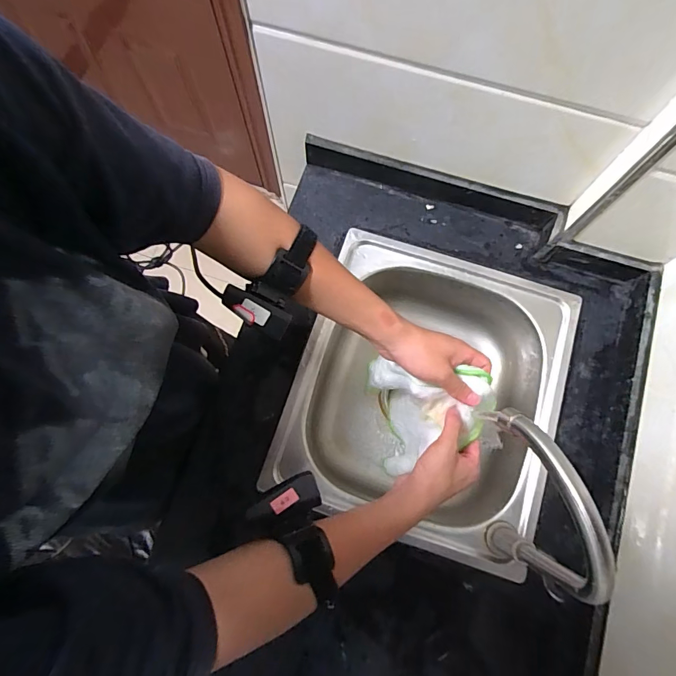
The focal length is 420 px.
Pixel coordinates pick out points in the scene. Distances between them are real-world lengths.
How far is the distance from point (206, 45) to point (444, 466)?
1.060 m

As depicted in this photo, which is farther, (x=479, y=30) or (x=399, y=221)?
(x=399, y=221)

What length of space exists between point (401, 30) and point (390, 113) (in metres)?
0.109

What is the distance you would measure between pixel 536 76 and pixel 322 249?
29.0 centimetres

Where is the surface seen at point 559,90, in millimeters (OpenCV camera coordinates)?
(234, -261, 440)

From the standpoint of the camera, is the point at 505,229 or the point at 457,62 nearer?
the point at 457,62

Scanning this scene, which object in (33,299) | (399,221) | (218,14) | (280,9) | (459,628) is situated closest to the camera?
(33,299)

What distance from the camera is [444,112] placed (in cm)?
51.3

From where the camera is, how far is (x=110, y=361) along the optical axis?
0.365 m

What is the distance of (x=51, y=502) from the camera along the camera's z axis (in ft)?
0.973

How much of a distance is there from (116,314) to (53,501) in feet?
0.477

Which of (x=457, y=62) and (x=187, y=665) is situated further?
(x=457, y=62)

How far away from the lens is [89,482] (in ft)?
1.082

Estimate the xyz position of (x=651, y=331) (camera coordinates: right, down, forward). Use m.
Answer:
(0.415, -0.008, 0.552)

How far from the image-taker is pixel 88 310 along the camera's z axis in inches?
12.65

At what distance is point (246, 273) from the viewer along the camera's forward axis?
15.73 inches

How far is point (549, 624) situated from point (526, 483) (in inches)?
6.48

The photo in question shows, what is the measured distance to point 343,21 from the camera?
1.480ft

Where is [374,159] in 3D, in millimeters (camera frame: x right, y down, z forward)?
(55, -265, 618)

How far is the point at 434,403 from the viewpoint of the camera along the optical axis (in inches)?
19.09

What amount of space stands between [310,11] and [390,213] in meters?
0.273

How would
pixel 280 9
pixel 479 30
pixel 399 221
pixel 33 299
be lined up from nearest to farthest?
pixel 33 299
pixel 479 30
pixel 280 9
pixel 399 221

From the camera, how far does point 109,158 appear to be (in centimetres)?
26.8
